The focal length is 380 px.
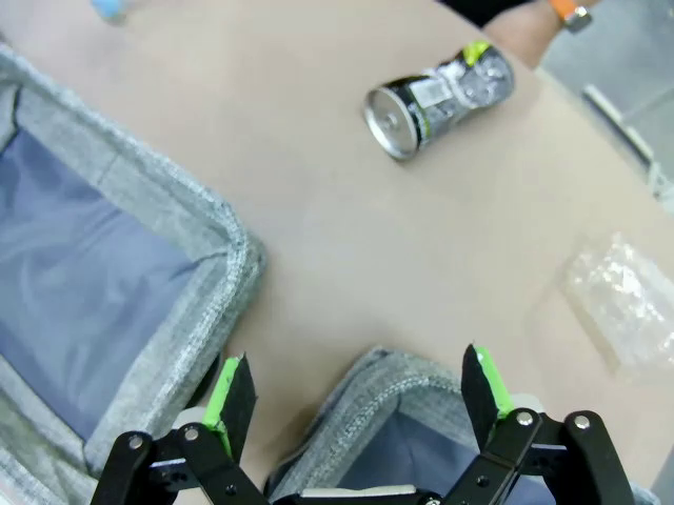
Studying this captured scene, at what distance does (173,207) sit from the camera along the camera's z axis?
0.754 feet

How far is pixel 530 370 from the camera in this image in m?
0.26

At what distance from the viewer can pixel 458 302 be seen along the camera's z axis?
261 mm

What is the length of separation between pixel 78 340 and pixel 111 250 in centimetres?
6.8

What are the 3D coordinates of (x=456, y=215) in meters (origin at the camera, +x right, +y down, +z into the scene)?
(0.087, -0.033, 0.269)

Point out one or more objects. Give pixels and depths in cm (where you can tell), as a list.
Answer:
- dark can (438,96): 23.0 cm
- flattened clear plastic cup (621,301)

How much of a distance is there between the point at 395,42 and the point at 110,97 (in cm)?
23.6

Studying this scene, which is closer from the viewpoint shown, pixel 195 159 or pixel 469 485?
pixel 469 485

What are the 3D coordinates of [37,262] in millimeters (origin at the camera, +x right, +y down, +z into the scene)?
(-219, 1, 223)

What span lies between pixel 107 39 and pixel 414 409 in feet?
1.26

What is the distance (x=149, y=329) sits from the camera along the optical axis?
22.9 centimetres

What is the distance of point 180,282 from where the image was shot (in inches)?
9.22

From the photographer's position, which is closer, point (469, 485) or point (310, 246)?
point (469, 485)

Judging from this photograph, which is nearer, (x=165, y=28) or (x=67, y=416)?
(x=67, y=416)

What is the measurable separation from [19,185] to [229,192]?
17.8 cm

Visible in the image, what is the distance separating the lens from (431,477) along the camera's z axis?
0.24 metres

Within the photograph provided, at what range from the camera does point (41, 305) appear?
221mm

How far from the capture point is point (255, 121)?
260 mm
